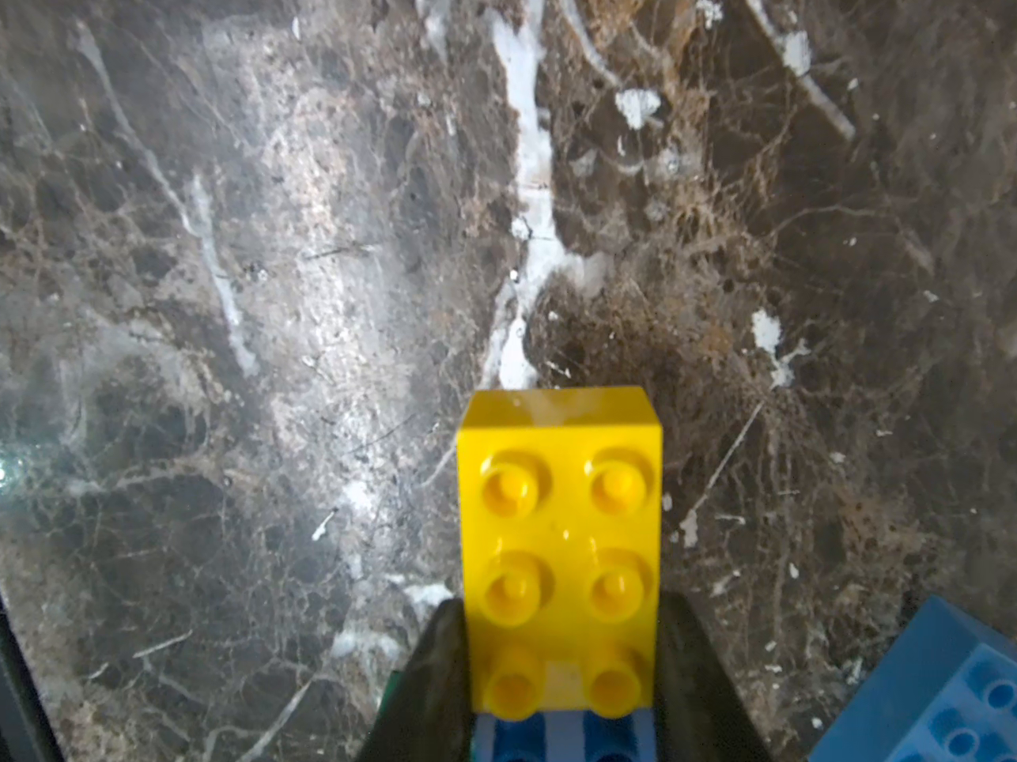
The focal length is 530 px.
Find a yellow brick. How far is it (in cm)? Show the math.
Pixel: (561, 455)
Edge pixels: (462, 556), (658, 550)
Span in pixels = √((658 - 462)² + (556 - 550)²) = 196 px
Actual span ≈ 3.1 cm
Depth = focal length × actual span / span in pixels = 530 × 3.1 / 196 = 8.4 cm
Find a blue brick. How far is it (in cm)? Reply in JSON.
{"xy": [930, 735], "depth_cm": 14.5}
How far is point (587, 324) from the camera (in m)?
0.138
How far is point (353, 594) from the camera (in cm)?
15.0
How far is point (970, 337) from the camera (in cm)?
14.3
